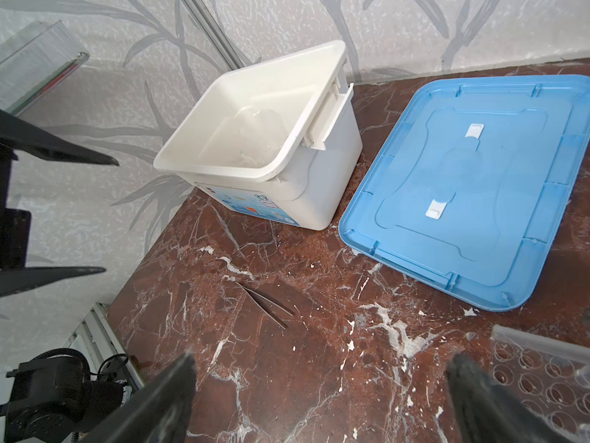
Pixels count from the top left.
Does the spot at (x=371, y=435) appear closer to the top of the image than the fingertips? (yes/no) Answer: no
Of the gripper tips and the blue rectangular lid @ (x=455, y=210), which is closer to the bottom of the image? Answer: the gripper tips
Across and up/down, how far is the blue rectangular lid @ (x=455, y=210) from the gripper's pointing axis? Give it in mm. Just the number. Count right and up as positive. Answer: 188, -53
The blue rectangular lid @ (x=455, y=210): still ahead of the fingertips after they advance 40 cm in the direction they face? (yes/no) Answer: no
